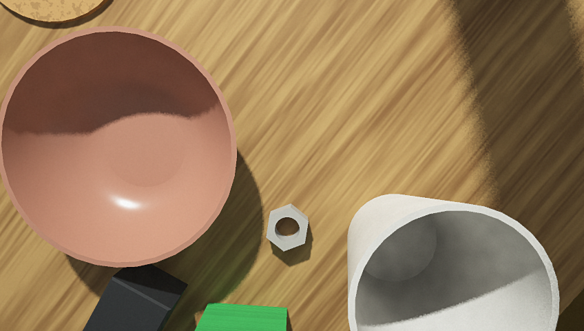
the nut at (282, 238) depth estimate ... 26.4 cm
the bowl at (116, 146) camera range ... 26.5 cm
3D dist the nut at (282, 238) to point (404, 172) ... 9.4 cm
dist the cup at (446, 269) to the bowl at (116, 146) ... 22.8 cm
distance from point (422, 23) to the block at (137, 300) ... 24.9 cm
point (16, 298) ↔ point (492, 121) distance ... 35.0 cm
